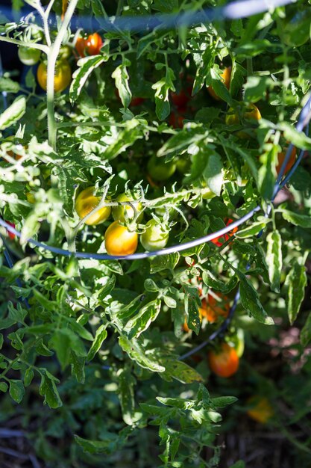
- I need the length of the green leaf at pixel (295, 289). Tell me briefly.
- It's 5.4 cm long.
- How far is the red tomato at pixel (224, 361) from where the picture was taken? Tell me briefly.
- The camera is 86.9 cm from the red tomato at pixel (224, 361).
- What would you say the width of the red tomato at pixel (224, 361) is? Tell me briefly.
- Somewhere near 3.1 cm.
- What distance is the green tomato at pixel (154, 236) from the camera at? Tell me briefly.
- It's roughly 68.9 cm from the lens.
